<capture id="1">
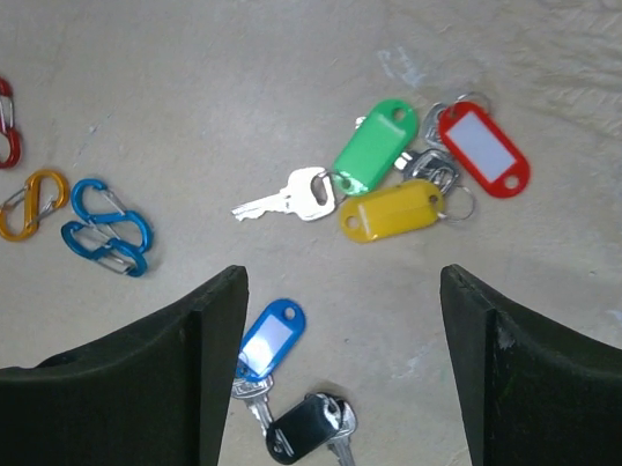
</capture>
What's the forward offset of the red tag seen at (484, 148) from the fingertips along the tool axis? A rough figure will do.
About 7 cm

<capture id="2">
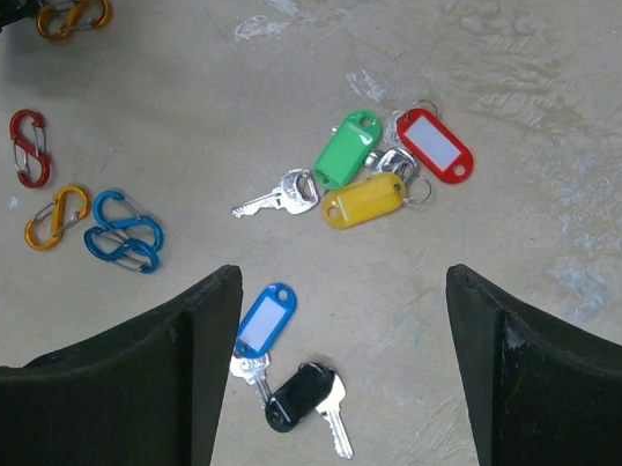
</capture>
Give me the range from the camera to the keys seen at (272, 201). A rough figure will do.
About 27 cm

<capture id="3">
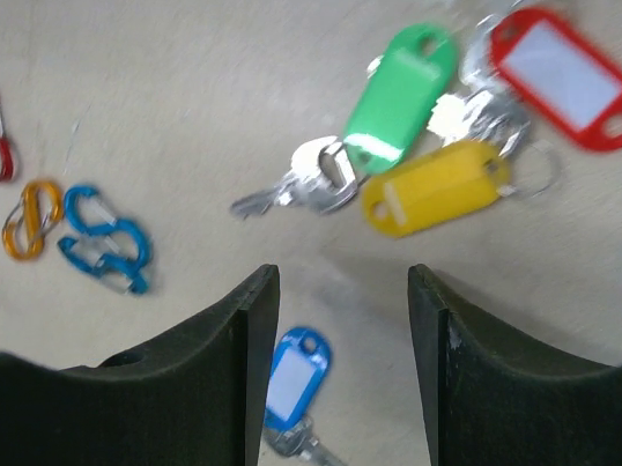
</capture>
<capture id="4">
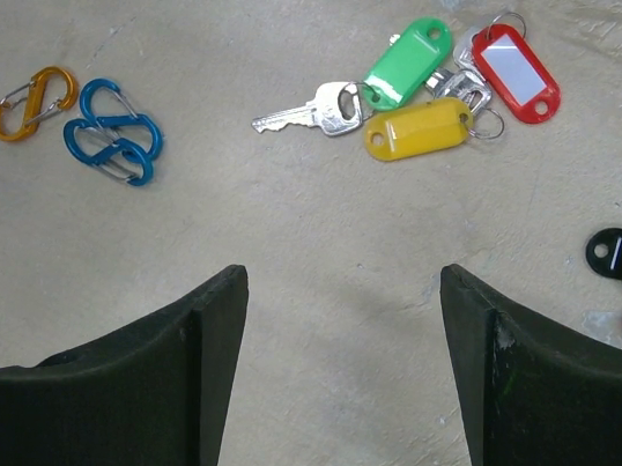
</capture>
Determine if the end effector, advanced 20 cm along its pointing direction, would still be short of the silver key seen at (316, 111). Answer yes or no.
No

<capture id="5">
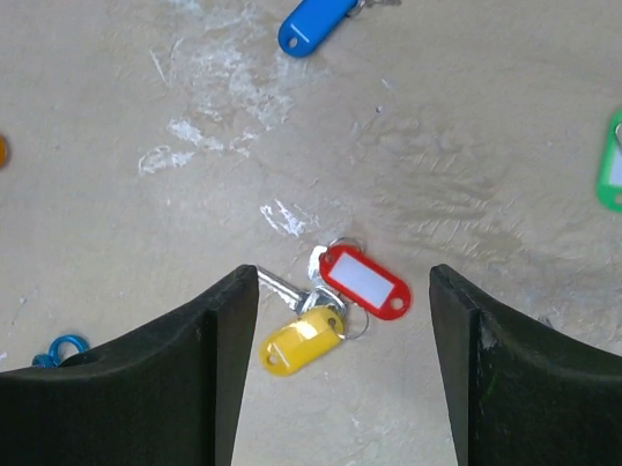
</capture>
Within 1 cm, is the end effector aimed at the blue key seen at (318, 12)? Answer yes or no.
No

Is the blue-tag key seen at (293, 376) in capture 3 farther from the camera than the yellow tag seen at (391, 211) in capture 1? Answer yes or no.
No

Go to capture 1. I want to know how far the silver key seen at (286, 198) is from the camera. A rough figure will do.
About 22 cm

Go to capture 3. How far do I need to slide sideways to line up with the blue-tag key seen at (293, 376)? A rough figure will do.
2 cm left

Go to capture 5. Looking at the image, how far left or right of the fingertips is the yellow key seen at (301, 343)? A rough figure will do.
2 cm left

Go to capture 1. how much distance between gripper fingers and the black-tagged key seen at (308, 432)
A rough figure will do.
About 12 cm

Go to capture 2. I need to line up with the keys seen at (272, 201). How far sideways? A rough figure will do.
4 cm left

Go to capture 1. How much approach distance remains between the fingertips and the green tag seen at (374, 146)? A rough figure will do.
About 8 cm

